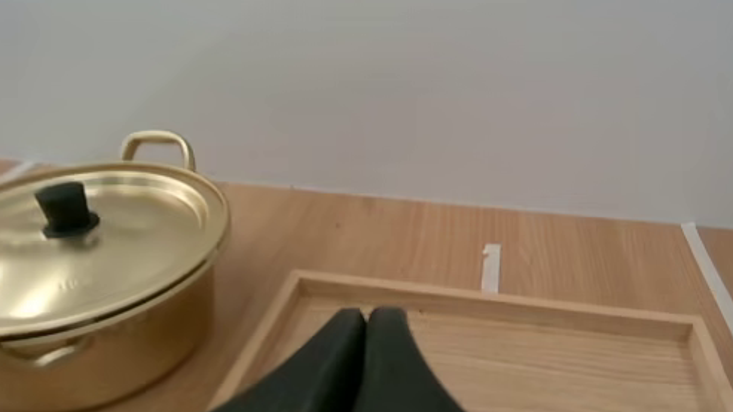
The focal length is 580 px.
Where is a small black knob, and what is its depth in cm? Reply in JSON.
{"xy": [63, 200], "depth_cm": 30.6}
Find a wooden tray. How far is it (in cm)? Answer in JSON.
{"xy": [614, 396], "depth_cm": 31.5}
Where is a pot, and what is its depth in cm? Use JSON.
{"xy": [85, 262], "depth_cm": 30.0}
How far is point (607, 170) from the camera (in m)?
0.48
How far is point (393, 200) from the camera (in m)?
0.52
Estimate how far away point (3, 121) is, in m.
0.54
